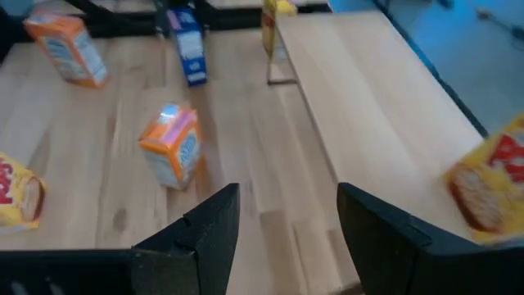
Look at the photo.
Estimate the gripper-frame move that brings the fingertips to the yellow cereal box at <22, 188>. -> 33.4 cm to the left, 11.6 cm down, 20.8 cm forward
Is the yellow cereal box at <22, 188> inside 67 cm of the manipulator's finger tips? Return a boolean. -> true
